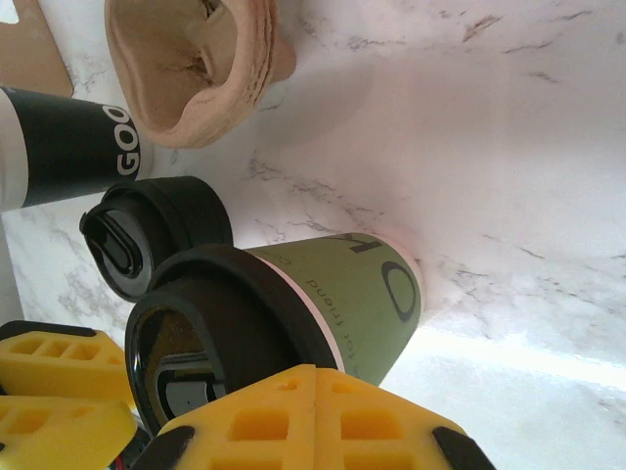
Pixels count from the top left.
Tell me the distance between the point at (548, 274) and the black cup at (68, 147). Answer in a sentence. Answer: The 3D distance between the point at (548, 274) and the black cup at (68, 147) comes to 28.7 cm.
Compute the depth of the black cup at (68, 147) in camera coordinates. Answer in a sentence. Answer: In camera coordinates, the black cup at (68, 147) has a depth of 25.4 cm.
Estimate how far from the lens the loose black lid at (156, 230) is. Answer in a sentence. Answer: The z-distance from the camera to the loose black lid at (156, 230) is 23.5 cm.
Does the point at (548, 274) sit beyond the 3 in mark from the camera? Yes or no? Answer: Yes
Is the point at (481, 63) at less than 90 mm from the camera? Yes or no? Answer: No
